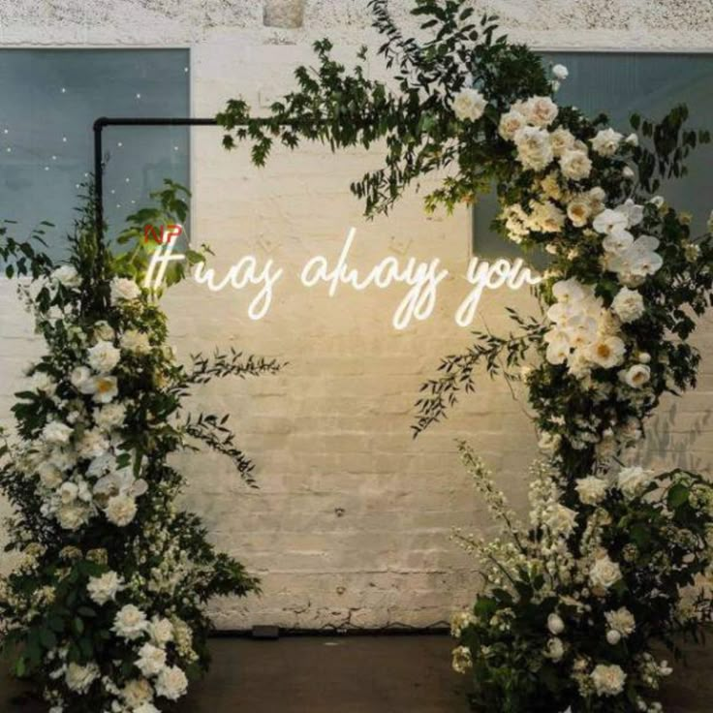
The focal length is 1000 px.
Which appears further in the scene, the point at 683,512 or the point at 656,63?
the point at 656,63

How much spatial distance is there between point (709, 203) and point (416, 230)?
146 centimetres

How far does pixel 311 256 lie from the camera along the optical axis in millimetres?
4852

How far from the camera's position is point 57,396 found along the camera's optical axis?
3527mm

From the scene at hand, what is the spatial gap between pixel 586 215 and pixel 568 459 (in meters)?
0.90

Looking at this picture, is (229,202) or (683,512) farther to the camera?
(229,202)

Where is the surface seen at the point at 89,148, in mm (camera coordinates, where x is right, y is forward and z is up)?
(-1294, 4844, 1007)

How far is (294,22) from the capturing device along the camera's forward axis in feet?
15.9

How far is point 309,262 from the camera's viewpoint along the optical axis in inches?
191

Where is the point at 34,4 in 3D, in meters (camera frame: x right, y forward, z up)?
(-1.55, 4.81, 1.70)

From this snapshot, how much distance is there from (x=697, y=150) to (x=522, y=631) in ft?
8.66

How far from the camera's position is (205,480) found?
486 centimetres

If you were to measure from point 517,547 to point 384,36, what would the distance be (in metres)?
2.53

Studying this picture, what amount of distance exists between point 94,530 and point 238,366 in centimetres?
85

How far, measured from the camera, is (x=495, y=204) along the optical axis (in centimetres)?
494

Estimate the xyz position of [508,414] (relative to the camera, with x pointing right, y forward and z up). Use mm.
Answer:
(743, 4895, -282)

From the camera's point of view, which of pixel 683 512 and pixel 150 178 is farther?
pixel 150 178

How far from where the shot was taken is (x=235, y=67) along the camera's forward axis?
483cm

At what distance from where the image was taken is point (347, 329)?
4.87 metres

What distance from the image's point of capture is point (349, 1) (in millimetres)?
4840

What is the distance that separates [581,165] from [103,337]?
1.79 meters
